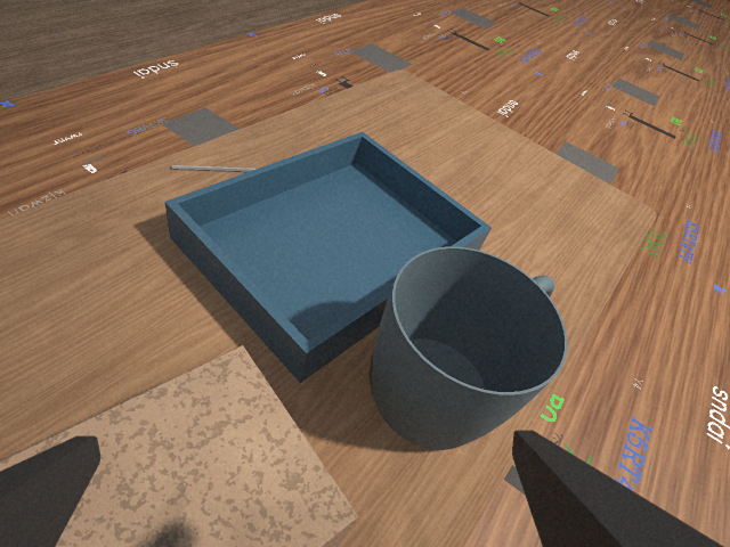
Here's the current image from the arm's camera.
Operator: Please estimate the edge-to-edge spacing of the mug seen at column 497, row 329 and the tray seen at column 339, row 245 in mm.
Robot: 10
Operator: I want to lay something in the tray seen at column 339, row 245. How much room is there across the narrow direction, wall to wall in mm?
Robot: 122
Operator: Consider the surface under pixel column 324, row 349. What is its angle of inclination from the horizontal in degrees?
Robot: 90
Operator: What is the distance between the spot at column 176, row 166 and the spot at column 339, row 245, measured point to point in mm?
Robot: 138
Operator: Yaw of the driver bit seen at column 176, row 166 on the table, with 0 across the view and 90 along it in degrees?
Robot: 12
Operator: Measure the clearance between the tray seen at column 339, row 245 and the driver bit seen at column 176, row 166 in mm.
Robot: 17
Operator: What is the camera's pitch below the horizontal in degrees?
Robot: 47
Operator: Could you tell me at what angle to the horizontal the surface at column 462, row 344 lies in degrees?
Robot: 78
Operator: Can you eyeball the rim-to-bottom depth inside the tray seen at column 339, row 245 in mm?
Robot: 25
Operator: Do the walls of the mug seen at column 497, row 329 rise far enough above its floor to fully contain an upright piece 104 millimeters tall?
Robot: no
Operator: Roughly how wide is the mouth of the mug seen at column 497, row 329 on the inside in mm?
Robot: 79
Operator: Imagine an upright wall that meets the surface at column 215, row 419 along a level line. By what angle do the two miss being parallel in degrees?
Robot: 90
